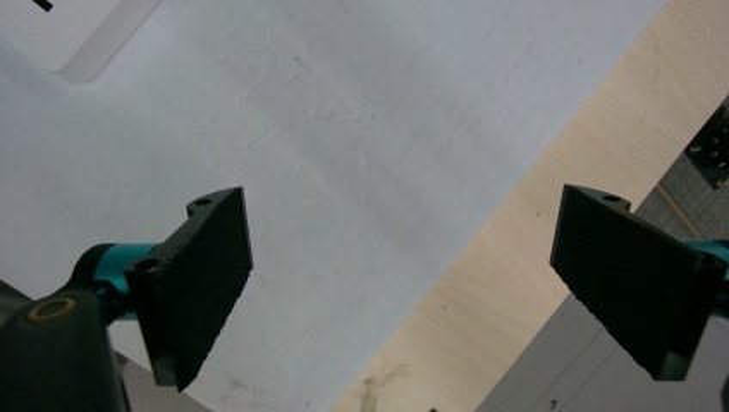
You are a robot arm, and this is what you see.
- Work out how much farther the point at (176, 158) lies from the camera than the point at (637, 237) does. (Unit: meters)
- 0.171 meters
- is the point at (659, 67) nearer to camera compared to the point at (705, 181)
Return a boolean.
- True
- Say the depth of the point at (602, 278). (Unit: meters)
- 0.086 meters
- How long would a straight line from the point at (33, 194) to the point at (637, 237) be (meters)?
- 0.312 meters
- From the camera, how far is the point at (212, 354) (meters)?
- 0.264 meters
